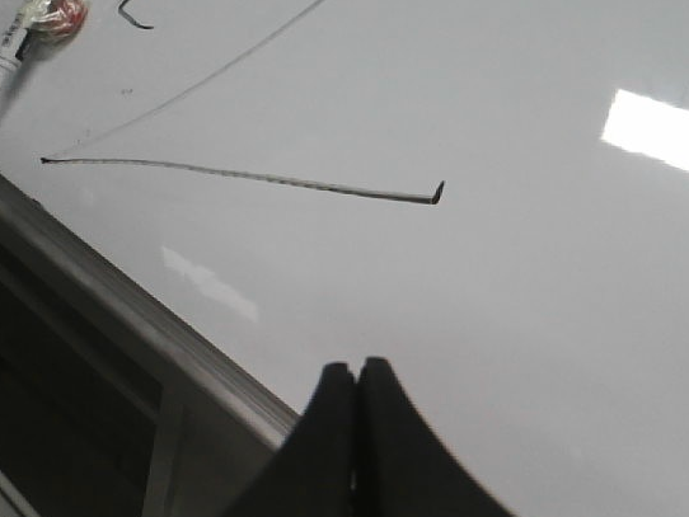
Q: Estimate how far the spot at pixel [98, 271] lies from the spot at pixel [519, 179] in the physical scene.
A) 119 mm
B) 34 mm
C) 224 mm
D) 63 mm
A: C
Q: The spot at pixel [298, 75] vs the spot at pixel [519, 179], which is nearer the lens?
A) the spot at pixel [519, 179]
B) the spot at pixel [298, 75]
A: A
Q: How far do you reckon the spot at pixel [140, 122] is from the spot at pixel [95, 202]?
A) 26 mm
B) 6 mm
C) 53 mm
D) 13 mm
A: C
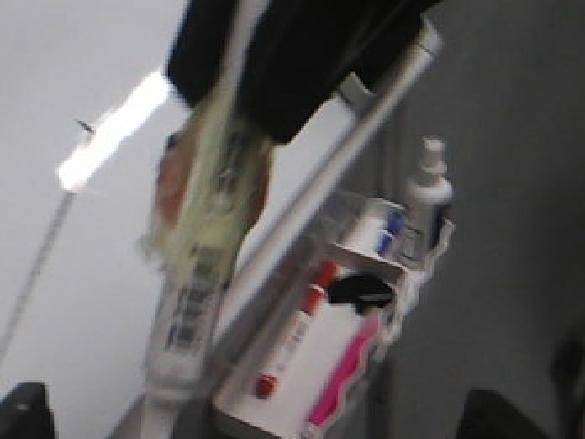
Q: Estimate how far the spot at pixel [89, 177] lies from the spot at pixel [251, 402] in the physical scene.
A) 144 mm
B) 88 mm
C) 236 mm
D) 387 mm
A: C
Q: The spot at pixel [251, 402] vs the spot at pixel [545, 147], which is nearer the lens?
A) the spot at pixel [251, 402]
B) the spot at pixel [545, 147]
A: A
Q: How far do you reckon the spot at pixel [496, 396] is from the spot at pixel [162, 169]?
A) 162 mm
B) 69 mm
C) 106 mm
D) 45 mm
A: C
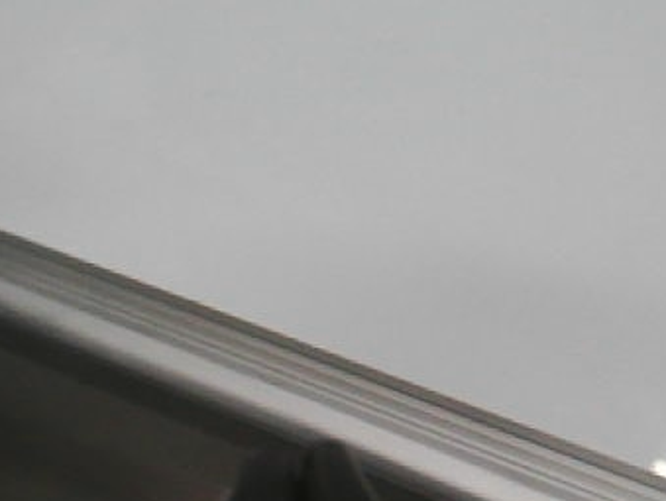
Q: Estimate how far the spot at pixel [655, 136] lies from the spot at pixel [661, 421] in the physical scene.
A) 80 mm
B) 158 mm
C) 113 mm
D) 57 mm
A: D
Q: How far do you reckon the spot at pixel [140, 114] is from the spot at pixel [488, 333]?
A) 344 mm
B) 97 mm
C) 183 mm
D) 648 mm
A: B
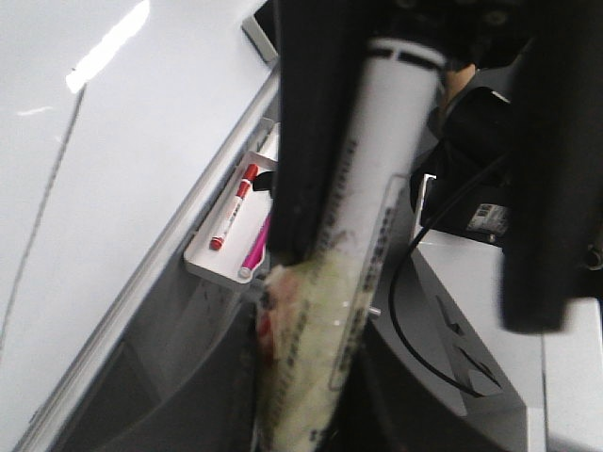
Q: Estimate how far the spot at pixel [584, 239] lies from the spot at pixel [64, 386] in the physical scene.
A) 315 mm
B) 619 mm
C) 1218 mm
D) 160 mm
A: A
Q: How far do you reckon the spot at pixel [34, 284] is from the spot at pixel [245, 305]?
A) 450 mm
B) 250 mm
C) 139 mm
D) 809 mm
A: B
